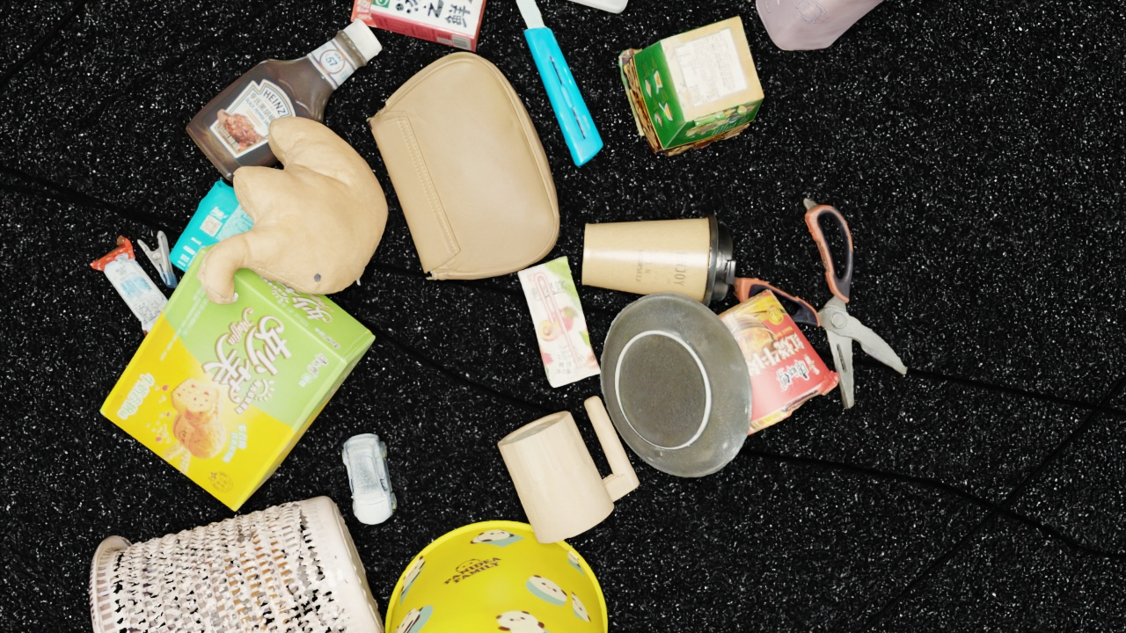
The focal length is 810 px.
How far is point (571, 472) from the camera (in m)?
0.760
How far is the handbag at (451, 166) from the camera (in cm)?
77.0
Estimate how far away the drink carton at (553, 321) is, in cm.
80.5
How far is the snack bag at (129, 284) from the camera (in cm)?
78.0
